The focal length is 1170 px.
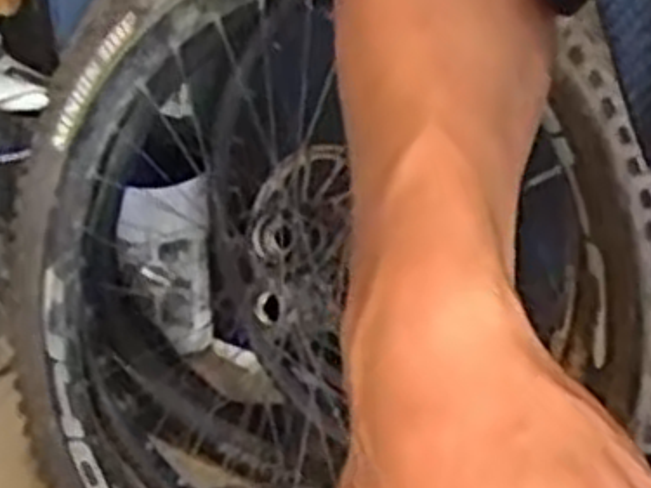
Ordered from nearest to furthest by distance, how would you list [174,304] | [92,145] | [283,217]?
[283,217] → [92,145] → [174,304]

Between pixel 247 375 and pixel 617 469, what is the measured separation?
1.14m

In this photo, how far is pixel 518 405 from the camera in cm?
29.7

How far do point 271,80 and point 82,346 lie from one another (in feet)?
1.07

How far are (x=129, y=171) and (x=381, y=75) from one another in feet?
2.89

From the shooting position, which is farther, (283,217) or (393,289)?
(283,217)

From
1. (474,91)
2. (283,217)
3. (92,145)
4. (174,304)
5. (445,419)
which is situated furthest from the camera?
(174,304)

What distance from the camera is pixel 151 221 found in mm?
1309

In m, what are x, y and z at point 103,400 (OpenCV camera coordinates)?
(-0.222, 0.156, 1.167)

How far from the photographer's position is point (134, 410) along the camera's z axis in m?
1.18

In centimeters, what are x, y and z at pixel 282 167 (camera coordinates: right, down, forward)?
(-4.2, -7.3, 111.9)

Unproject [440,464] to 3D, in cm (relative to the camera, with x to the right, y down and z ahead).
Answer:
(2.9, 5.5, 29.3)

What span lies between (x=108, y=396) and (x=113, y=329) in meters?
0.07

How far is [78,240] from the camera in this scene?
1178 millimetres

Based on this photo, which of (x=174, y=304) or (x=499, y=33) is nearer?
(x=499, y=33)

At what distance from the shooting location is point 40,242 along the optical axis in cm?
115.2

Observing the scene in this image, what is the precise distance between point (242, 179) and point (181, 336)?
0.42 meters

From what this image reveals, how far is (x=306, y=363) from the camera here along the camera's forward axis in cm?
100.3

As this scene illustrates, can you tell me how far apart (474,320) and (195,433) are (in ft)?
3.00

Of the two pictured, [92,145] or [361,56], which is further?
[92,145]

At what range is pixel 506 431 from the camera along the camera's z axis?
0.29 meters

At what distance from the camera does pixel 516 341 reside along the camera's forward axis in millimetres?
306

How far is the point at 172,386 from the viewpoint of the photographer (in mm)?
1203
